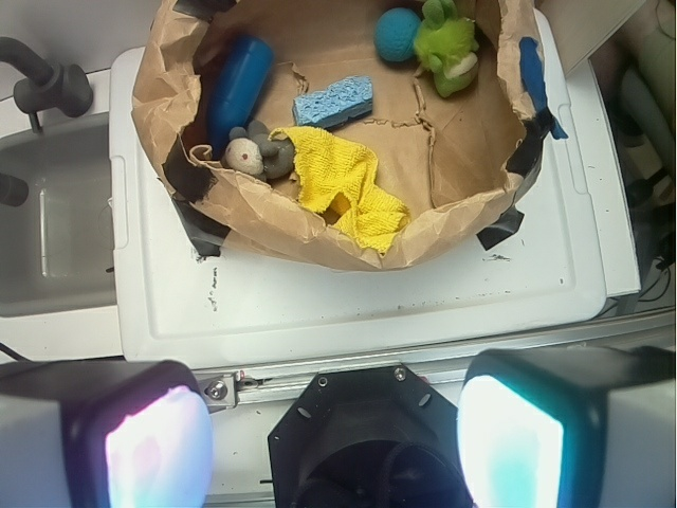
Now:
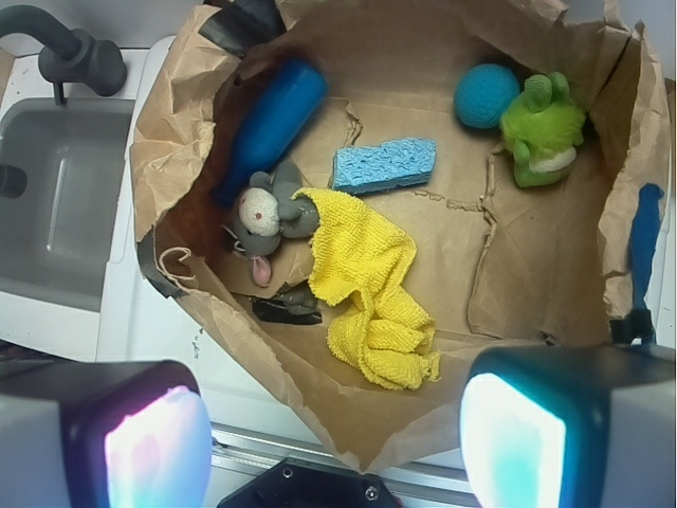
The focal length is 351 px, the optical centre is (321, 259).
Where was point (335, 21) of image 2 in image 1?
[269, 0]
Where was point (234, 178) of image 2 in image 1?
[215, 140]
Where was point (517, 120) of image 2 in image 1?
[425, 39]
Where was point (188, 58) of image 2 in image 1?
[169, 28]
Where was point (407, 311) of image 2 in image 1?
[384, 202]
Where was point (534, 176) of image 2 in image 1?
[451, 82]
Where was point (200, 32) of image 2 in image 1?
[174, 9]
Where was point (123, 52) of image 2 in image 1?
[88, 76]
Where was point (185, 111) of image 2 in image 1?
[174, 70]
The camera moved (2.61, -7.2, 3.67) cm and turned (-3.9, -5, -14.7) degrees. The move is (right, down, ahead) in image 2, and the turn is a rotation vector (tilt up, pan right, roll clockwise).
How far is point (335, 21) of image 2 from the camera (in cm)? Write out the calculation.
Same point in image 1: (269, 0)
Lens distortion: too large to triangulate
Depth by eye ~ 20.3 cm
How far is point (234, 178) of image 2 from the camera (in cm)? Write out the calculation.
Same point in image 1: (215, 140)
Lens distortion: small
Without the rotation = (215, 140) rotated by (3.9, 5, 14.7) degrees = (282, 96)
Parallax in y = 96 - 178 = -82 px
Pixels from centre = 96 - 259 = -163 px
Depth = (focal length * move down - pixels from centre * move ahead) / parallax = (351 * (-7.2) - (-163) * 3.67) / (-82) = (-2527.2 - (-598.21)) / (-82) = -1928.99 / (-82) = 23.5 cm
